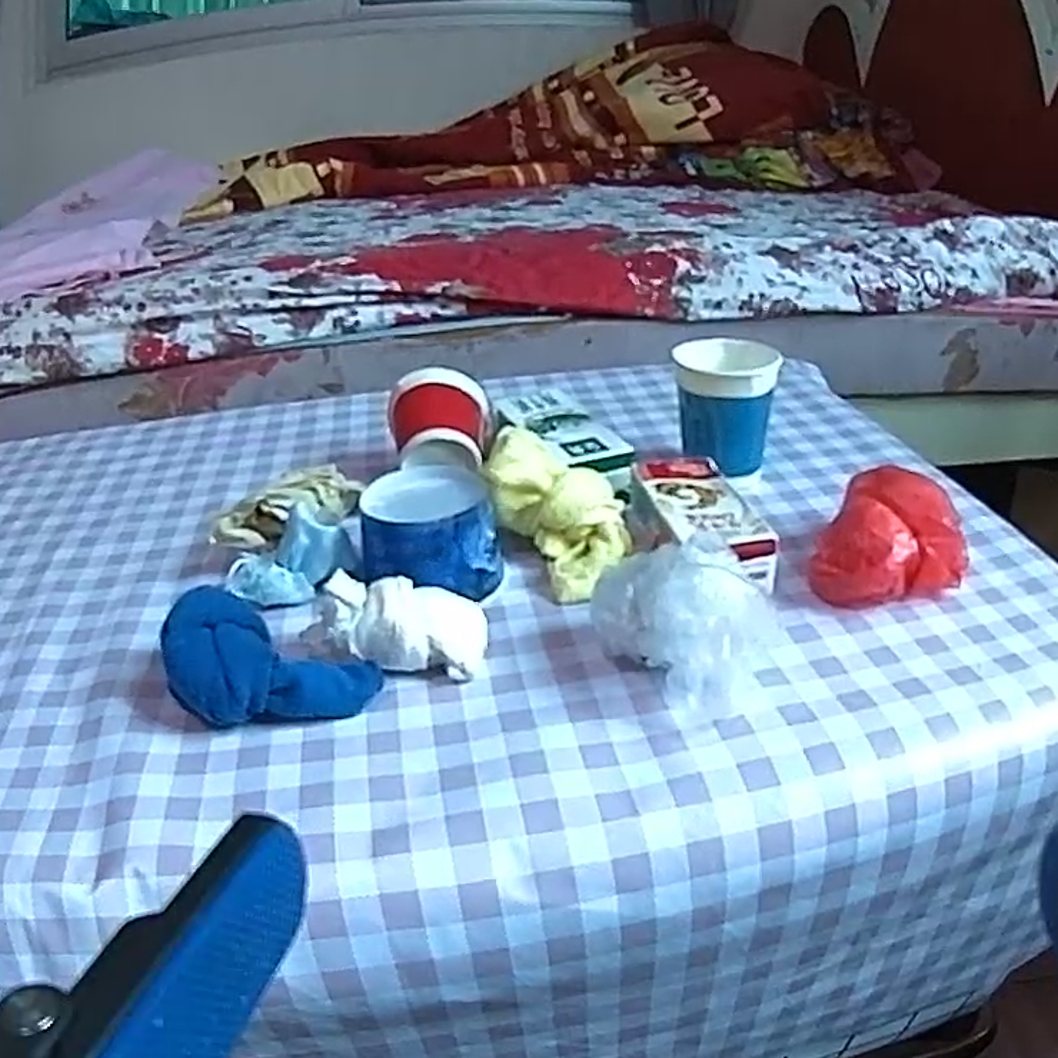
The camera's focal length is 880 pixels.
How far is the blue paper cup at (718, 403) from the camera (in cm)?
53.9
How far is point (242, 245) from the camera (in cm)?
95.9
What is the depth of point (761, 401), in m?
0.533
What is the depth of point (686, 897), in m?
0.319
